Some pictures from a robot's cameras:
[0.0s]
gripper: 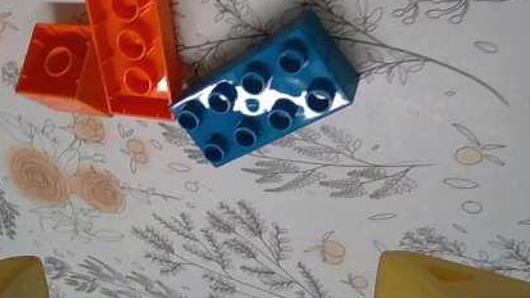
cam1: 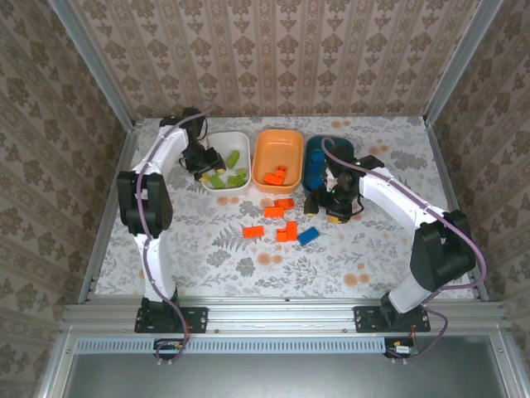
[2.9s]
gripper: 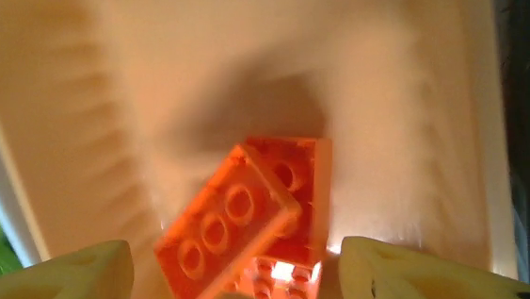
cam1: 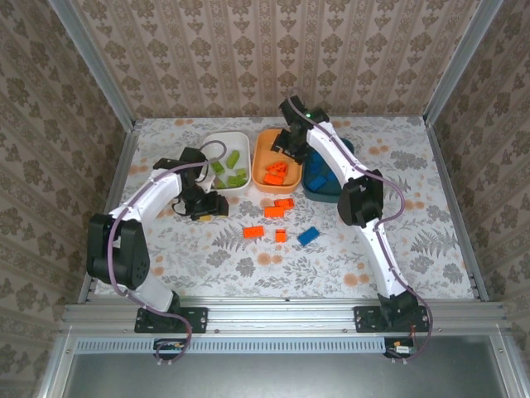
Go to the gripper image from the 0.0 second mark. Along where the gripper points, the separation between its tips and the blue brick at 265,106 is 3 inches.
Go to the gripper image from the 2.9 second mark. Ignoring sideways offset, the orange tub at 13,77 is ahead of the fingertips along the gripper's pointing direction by 3 inches.
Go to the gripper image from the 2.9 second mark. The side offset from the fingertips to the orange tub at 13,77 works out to 3 inches left.
